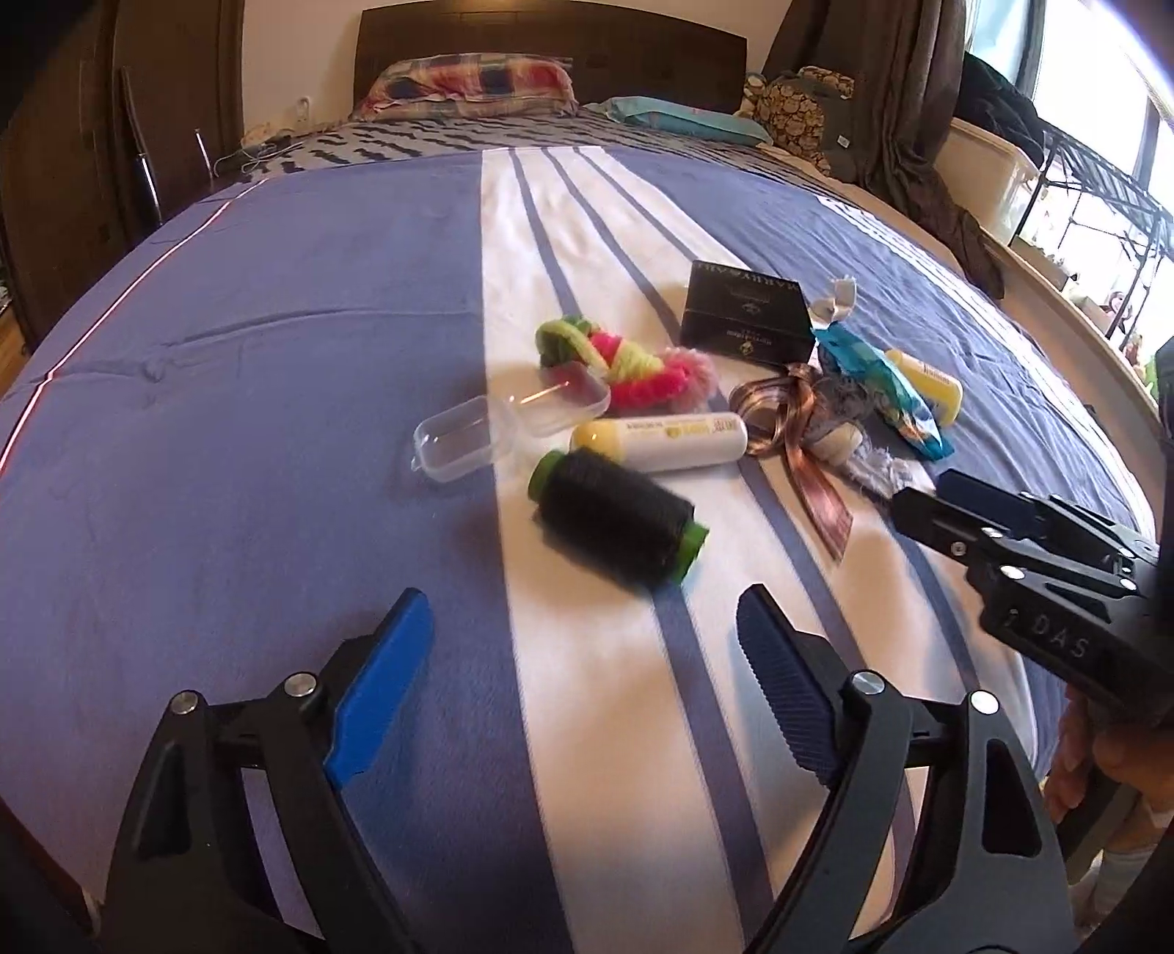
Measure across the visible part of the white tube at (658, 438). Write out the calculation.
Real size ≈ 2.0 cm
Edges: (658, 416), (660, 473)
Size in the image = √((660 - 658)² + (473 - 416)²) = 57 px
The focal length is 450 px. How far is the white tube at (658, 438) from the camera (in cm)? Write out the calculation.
Depth = focal length · real size / size in the image = 450 · 2.0 / 57 = 15.8 cm
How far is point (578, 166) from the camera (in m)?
0.507
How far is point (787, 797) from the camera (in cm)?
9.0
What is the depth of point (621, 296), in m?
0.254
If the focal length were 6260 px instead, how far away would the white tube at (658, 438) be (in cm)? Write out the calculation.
Depth = focal length · real size / size in the image = 6260 · 2.0 / 57 = 219.6 cm
